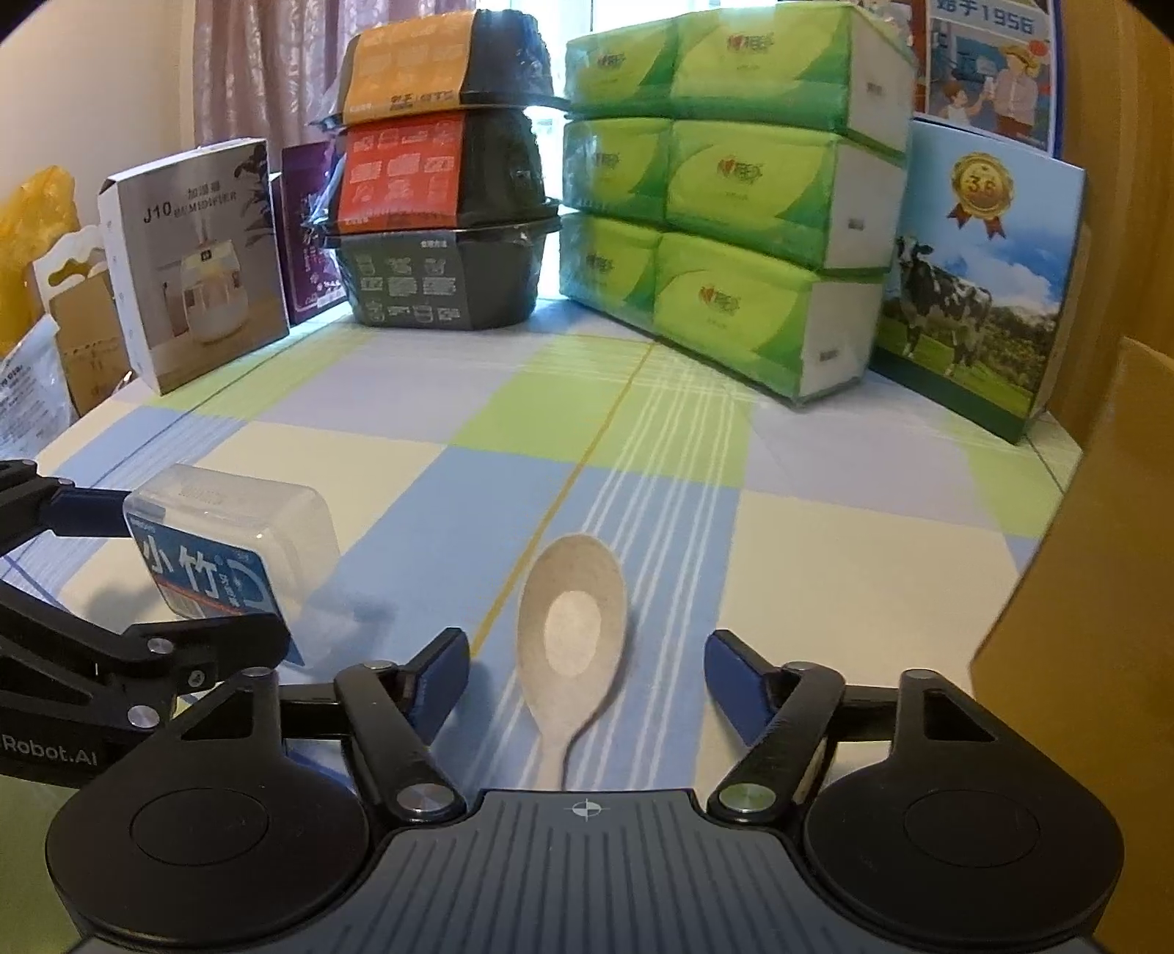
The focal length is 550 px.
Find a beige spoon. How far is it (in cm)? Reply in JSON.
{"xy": [572, 614], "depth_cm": 17.3}
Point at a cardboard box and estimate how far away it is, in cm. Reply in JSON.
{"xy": [189, 240], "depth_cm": 30.0}
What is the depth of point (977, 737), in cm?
6.3
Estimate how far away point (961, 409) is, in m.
0.32
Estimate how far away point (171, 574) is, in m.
0.14
